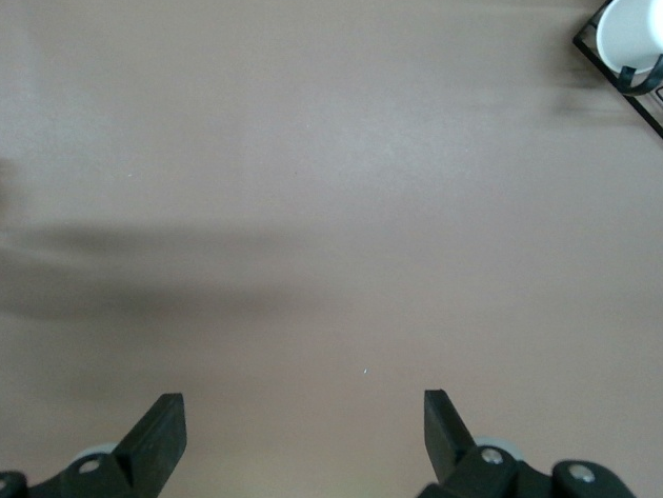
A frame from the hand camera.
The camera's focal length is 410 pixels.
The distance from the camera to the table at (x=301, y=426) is 25 in.
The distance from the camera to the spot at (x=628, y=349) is 24 in.
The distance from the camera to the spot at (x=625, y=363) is 24 in.
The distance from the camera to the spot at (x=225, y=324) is 24 in.
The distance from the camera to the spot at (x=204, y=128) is 22 in.
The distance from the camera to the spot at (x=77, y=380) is 24 in.
